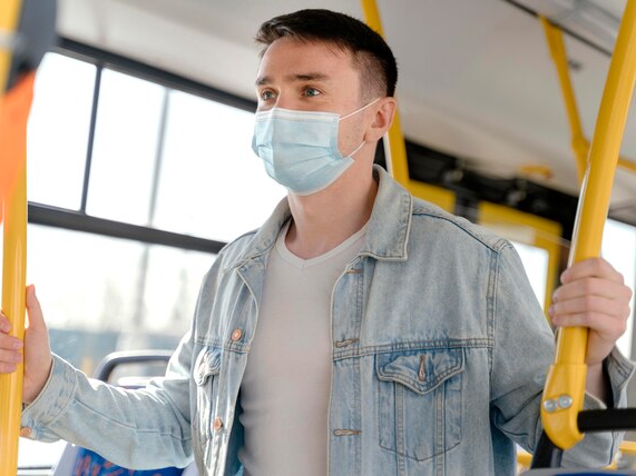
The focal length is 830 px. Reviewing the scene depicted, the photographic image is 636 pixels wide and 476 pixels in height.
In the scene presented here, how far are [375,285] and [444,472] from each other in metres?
0.36

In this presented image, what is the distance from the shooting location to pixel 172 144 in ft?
12.9

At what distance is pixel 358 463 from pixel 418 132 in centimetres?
359

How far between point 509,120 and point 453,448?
3.35m

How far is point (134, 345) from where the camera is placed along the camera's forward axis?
3.78 m

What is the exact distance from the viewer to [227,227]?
162 inches

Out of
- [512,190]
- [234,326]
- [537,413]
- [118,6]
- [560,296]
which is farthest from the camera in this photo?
[512,190]

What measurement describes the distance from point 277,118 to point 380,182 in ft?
0.82

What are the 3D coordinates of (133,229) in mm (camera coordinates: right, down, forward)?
(-797, -36, 3558)

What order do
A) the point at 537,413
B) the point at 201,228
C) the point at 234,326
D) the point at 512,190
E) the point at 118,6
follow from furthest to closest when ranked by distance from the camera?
1. the point at 512,190
2. the point at 201,228
3. the point at 118,6
4. the point at 234,326
5. the point at 537,413

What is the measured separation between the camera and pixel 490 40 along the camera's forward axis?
3614mm

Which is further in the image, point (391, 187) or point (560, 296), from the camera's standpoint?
point (391, 187)

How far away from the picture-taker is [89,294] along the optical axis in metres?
3.62

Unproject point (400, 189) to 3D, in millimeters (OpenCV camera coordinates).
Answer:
(169, -100, 1696)

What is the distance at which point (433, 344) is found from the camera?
150 centimetres

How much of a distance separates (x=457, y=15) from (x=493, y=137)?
58.9 inches

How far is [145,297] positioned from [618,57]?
9.82 ft

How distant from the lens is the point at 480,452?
1.44 meters

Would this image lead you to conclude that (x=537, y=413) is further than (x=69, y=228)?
No

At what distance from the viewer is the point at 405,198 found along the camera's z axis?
1675mm

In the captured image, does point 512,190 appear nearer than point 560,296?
No

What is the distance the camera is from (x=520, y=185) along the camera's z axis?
574 centimetres

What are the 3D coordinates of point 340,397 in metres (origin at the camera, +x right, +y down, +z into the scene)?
(0.04, 0.29, 1.49)
